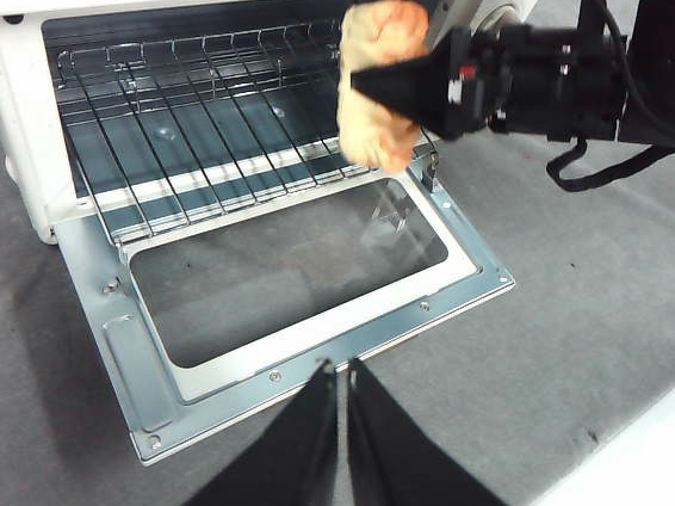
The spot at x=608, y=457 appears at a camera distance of 41.0cm.
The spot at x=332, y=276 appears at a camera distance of 43.1cm.
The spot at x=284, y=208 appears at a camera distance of 45.1cm.
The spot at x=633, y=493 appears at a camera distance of 39.9cm.
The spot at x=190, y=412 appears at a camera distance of 30.6cm.
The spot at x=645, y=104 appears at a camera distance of 26.9cm.
